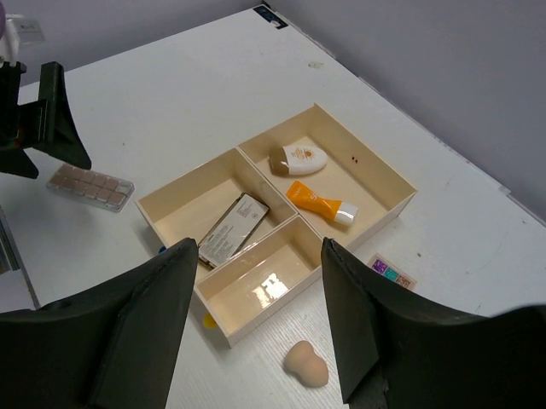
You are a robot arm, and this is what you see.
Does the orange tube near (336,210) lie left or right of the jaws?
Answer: Right
